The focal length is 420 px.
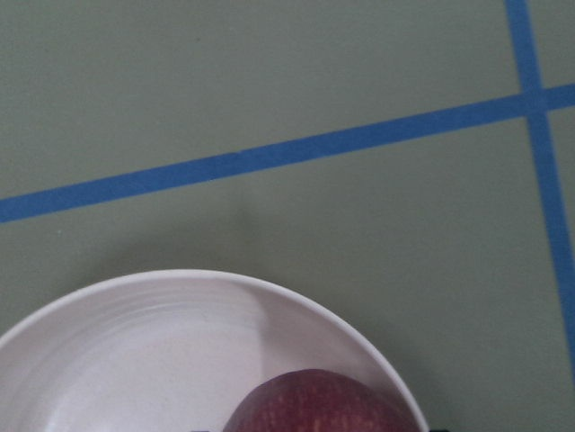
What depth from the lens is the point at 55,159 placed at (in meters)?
0.175

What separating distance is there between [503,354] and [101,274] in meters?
0.177

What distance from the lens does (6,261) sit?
0.175 metres

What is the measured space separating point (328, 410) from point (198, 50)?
0.149 meters

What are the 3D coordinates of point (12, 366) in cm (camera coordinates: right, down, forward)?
(-10.3, 5.6, 15.5)

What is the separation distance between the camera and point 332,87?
0.585 ft

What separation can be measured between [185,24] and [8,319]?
0.477 ft

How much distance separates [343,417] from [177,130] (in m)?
0.128

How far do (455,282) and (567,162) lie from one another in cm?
7.2

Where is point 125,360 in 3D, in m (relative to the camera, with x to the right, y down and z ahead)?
(-0.066, 0.058, 0.171)

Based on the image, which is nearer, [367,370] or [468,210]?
[367,370]

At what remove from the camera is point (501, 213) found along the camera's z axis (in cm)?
18.1

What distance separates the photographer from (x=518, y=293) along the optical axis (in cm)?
18.1

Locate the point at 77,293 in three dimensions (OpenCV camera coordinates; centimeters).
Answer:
(-7.5, 2.7, 15.0)

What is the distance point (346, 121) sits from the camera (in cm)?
17.9

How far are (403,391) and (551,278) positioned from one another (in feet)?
0.282

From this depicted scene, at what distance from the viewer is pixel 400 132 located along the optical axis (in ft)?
0.587

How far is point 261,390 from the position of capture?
0.160 meters

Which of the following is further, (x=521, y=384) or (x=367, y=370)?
(x=521, y=384)

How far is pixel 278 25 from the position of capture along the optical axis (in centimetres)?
17.7
